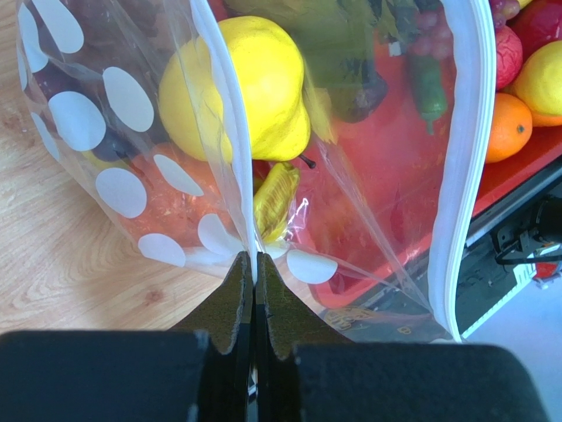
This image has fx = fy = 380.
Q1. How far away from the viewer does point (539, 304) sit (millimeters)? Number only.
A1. 602

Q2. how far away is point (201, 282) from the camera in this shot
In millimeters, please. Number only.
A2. 346

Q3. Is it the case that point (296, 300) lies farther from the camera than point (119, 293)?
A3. nope

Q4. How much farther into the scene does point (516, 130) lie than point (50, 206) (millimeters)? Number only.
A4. 121

